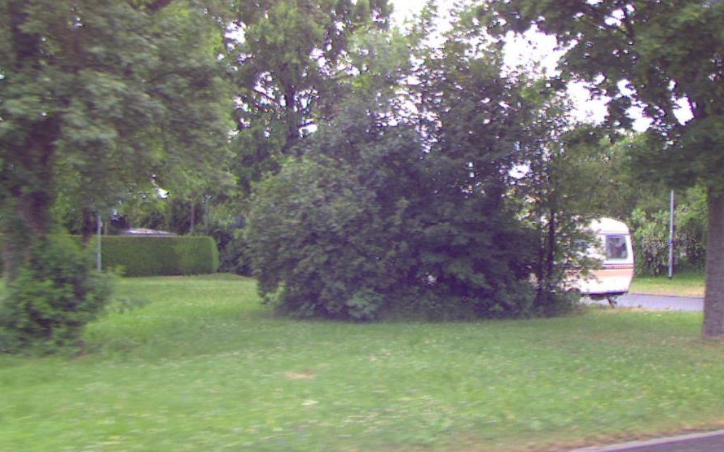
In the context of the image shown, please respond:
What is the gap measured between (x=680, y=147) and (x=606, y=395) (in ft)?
17.2

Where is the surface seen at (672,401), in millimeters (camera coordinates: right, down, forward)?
(2689, 1465, 6885)

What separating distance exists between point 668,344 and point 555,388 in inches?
151

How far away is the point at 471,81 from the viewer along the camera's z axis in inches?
611

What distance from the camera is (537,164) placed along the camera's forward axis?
16138 mm

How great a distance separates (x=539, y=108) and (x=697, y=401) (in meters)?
10.3

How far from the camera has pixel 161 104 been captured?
1153 cm

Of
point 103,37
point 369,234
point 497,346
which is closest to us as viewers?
point 497,346

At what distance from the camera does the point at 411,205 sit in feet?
50.7

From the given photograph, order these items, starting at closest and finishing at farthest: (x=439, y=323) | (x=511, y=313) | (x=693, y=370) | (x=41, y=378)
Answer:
(x=41, y=378) → (x=693, y=370) → (x=439, y=323) → (x=511, y=313)

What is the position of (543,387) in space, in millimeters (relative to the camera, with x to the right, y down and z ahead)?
(1596, 1362, 6985)

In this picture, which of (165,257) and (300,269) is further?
(165,257)

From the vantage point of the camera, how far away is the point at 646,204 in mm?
38029

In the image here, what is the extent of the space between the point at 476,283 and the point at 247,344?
21.5ft

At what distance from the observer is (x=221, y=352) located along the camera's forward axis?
907 cm

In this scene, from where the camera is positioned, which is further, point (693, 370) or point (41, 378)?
point (693, 370)

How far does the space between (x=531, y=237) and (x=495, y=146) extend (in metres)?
4.00

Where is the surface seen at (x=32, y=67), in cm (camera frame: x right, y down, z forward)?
(-414, -192, 1016)

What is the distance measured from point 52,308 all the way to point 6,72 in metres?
2.99

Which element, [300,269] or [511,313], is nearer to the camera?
[511,313]

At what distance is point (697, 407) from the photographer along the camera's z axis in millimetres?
6798

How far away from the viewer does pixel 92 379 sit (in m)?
6.97

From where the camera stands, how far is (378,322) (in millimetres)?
12860
